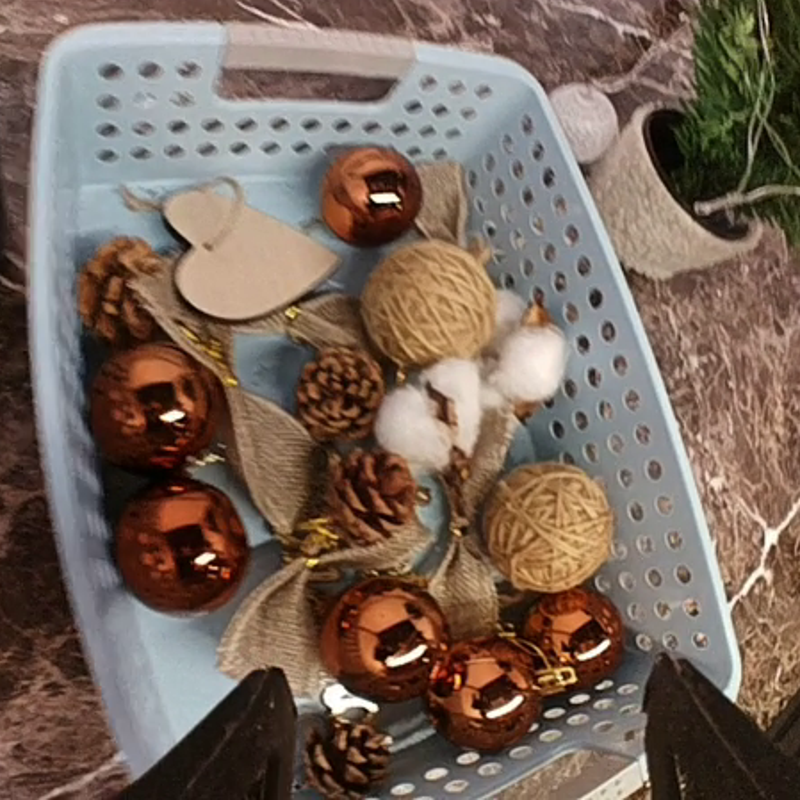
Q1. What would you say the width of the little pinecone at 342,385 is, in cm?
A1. 3 cm

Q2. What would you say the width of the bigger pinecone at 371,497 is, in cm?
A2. 3 cm

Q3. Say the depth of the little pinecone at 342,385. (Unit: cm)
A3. 22 cm

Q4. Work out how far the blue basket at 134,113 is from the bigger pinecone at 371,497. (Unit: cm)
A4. 17 cm

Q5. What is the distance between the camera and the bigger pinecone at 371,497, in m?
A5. 0.21 m

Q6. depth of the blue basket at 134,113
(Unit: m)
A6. 0.20 m

